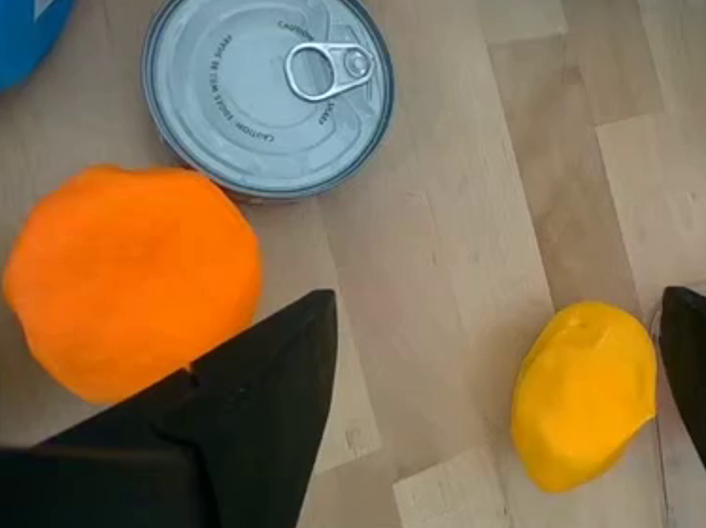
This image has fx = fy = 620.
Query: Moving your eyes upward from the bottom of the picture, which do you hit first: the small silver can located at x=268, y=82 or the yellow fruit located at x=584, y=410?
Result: the yellow fruit
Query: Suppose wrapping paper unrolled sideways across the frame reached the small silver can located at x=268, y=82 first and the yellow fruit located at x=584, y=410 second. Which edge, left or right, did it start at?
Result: left
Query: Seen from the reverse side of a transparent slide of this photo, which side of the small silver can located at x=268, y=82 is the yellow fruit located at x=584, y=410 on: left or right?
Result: left
